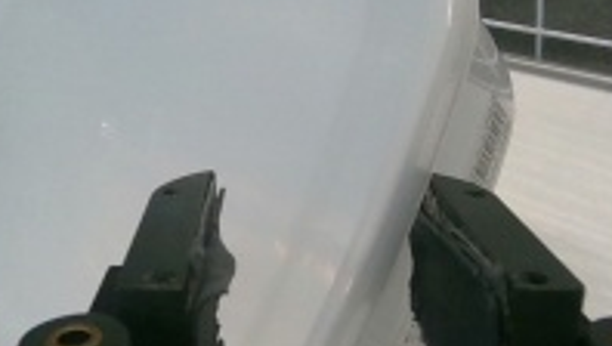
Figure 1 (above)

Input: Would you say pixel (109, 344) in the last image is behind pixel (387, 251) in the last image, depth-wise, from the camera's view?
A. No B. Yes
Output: A
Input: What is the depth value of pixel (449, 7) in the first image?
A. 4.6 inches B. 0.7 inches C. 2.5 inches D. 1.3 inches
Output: A
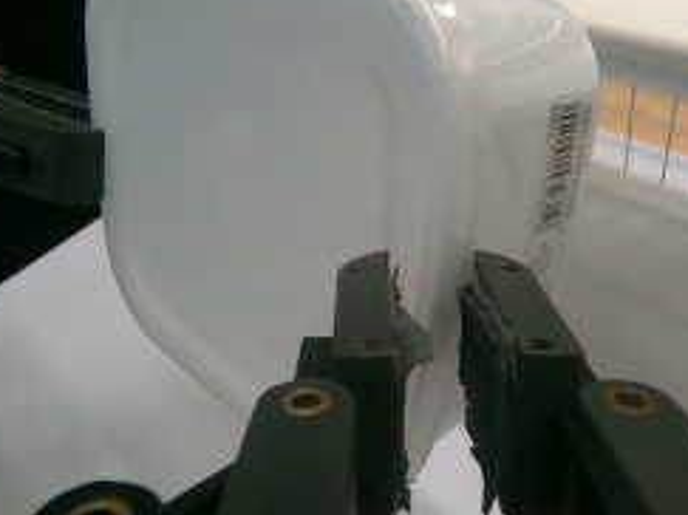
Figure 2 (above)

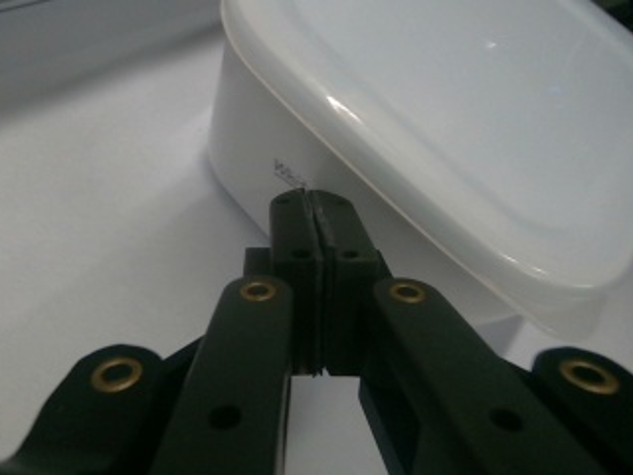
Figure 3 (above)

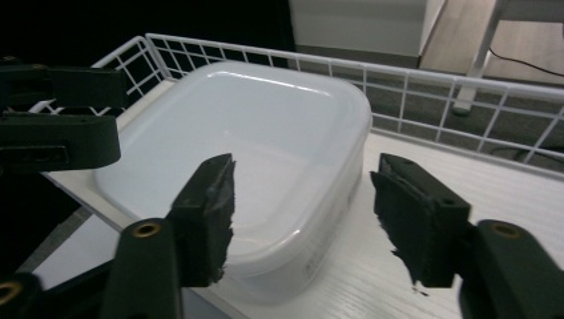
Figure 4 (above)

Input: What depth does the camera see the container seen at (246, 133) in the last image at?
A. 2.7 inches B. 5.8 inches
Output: B
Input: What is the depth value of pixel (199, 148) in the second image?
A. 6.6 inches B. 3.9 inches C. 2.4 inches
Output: A
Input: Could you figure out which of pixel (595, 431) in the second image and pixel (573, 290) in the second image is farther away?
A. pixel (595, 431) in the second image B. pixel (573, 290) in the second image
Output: B
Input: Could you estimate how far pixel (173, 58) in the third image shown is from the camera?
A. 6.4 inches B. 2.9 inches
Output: A
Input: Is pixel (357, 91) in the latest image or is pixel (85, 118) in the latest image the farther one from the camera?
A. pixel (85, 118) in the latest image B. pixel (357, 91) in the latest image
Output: B
